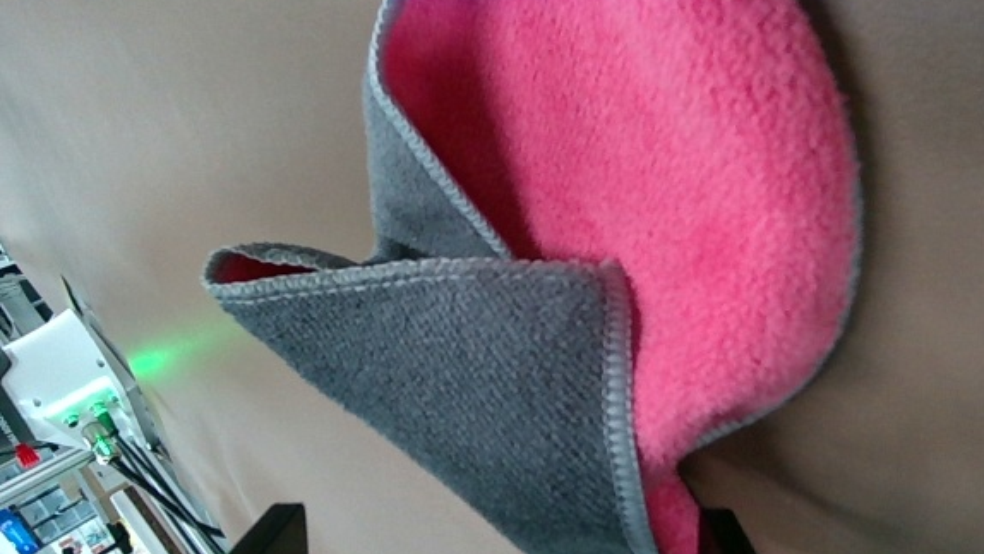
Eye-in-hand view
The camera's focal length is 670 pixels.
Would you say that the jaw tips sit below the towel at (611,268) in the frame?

yes

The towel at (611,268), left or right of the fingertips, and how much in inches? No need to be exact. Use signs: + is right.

1

